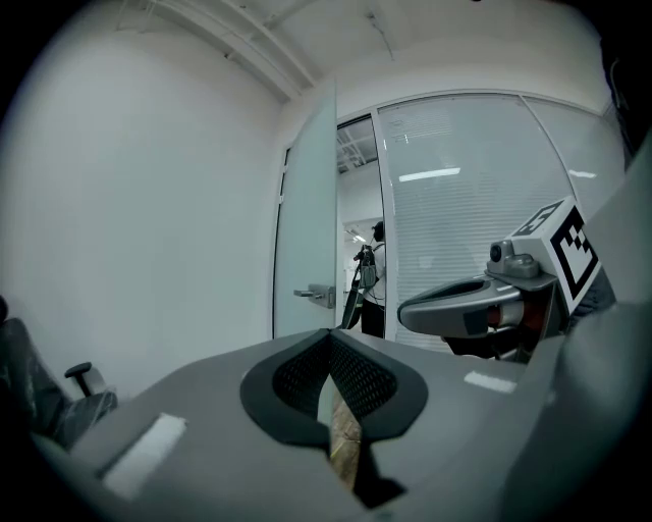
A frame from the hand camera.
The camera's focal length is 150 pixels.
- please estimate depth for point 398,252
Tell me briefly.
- The depth of point 398,252 is 0.708 m.
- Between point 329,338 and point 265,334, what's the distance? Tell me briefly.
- The estimated distance from point 265,334 to point 329,338 is 1.191 m.
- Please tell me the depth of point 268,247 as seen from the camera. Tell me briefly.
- Point 268,247 lies at roughly 1.132 m from the camera.
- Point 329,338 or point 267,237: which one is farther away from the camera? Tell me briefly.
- Depth comparison of point 329,338 and point 267,237: the farther is point 267,237.
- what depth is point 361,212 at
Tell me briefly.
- The range from the camera to point 361,212 is 2.329 m.
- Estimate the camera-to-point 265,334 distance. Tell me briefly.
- Point 265,334 is at a depth of 1.064 m.
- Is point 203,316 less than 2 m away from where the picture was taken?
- Yes.
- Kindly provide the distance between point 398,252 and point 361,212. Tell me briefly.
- Taking depth into account, point 398,252 and point 361,212 are 1.779 m apart.
